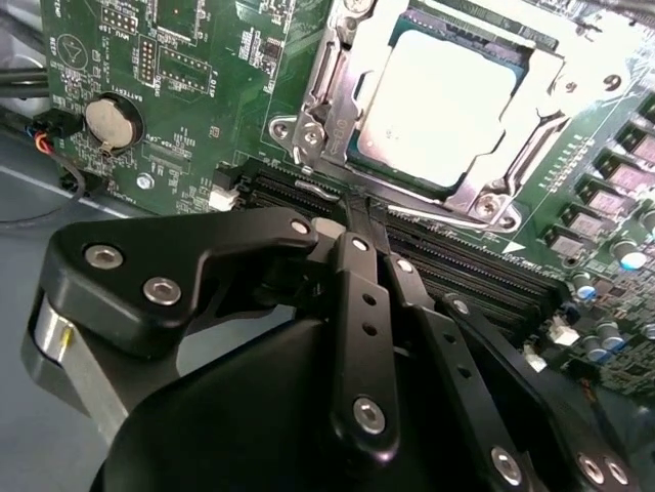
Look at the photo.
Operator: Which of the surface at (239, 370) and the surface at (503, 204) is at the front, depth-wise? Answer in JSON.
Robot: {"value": "surface at (239, 370)"}
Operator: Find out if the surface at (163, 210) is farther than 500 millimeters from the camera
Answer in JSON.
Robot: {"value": false}
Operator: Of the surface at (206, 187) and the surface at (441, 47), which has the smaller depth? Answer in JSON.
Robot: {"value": "surface at (441, 47)"}
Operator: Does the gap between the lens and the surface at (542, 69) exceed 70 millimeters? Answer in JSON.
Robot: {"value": true}
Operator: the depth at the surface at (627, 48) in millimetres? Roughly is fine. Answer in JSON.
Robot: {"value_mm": 117}
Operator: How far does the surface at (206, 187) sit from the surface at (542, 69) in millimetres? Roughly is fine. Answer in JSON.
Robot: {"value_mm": 132}
